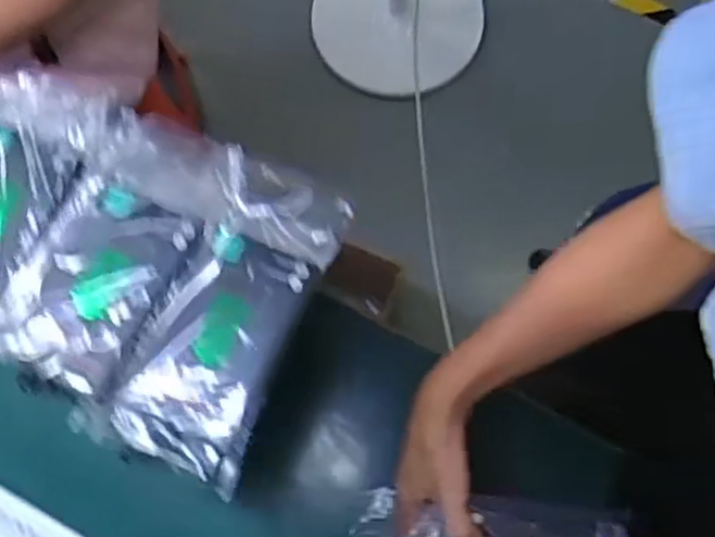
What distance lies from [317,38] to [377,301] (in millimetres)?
540

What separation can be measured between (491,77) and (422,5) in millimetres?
299

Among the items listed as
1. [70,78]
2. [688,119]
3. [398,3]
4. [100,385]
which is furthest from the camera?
[398,3]

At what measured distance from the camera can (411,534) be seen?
57.5cm

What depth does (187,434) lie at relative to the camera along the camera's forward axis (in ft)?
1.589

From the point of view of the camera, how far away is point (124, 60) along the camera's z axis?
3.306 feet

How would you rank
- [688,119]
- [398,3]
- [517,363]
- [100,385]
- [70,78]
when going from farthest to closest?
[398,3], [70,78], [517,363], [100,385], [688,119]

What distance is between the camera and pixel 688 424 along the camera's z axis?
2.153 ft

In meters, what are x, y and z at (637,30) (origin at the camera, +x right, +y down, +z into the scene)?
(0.652, -0.553, 1.783)

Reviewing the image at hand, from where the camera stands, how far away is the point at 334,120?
6.910 ft

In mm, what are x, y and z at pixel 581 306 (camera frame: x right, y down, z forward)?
(155, 26, 529)

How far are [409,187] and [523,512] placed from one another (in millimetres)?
1842

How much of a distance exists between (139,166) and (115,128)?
0.049 meters

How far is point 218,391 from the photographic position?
494 mm

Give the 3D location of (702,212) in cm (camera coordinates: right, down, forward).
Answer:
(19.3, -3.1, 42.9)

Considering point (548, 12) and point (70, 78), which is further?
point (548, 12)

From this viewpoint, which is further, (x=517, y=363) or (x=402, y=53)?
(x=402, y=53)

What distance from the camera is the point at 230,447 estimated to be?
1.604 feet

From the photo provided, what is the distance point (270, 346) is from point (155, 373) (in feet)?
0.246

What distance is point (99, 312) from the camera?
1.606 feet

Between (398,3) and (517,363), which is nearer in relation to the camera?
(517,363)

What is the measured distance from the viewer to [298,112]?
6.663ft

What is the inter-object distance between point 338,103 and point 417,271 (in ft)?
2.188
